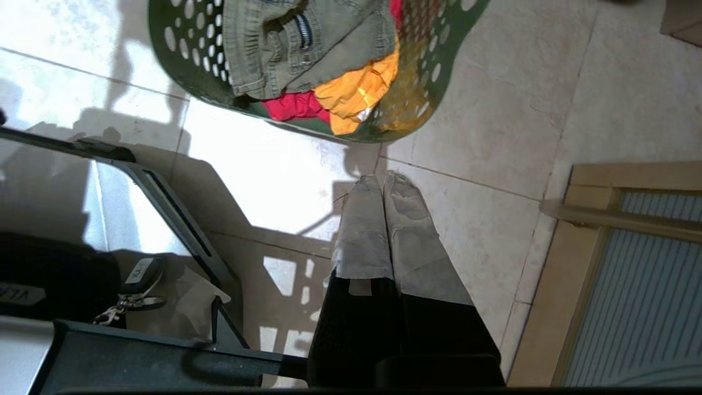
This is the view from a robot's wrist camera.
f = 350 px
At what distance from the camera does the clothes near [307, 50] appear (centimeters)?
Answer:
About 49.5 centimeters
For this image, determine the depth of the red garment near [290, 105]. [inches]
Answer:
About 22.0 inches
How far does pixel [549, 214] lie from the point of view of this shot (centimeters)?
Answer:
About 68.2 centimeters
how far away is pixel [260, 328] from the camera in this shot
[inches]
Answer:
About 25.2 inches
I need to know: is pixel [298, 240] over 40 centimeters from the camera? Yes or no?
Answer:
Yes
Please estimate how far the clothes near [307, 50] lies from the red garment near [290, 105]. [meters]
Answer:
About 0.094 meters
